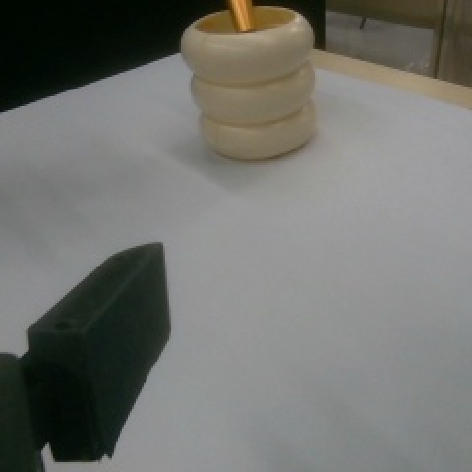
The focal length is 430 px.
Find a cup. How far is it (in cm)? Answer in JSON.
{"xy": [254, 83], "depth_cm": 31.6}
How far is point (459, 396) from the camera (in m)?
0.195
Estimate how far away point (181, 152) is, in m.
0.383
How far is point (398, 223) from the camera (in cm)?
28.9
